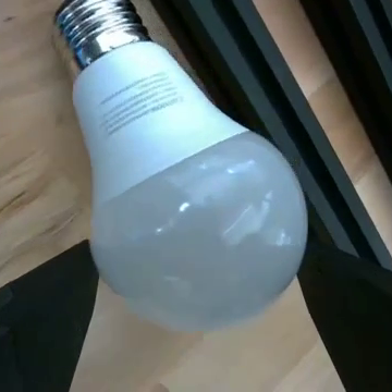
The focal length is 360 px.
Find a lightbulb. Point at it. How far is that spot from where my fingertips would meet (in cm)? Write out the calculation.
Where the fingertips would meet: at (210, 256), depth: about 10.9 cm
Lightbulb: at (183, 196), depth: about 8.2 cm
Ahead = object depth - fingertip depth = 8.2 - 10.9 = -2.7 cm
Right of the fingertips: about -0.9 cm
Down from the fingertips: about -1.8 cm
Straight-line distance = sqrt(ahead^2 + right^2 + down^2) = sqrt((-2.7)^2 + (-0.9)^2 + (-1.8)^2) = 3.4 cm
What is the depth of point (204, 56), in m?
0.13
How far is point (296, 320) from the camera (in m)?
0.16
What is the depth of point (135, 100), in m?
0.09
